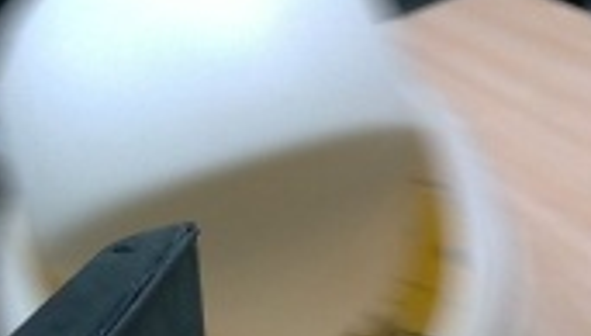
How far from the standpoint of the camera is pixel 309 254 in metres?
0.167

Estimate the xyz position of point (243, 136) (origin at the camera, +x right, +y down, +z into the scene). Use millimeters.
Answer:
(-10, -6, 155)

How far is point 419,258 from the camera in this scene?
0.589ft

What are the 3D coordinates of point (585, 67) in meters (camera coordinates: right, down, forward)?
(0.210, -0.073, 0.524)

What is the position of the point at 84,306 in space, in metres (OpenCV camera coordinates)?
(-0.021, 0.014, 0.081)

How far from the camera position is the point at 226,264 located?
16.4 centimetres

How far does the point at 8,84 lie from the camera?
165 mm

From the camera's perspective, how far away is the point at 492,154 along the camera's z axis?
0.459 m

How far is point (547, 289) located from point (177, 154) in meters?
0.264

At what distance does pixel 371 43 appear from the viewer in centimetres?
16.9

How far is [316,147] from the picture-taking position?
0.520ft

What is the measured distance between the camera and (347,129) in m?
0.161

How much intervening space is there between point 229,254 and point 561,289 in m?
0.246

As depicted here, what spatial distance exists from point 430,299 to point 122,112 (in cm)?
8.0

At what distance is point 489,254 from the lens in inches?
6.74

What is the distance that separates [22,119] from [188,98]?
3.4 cm
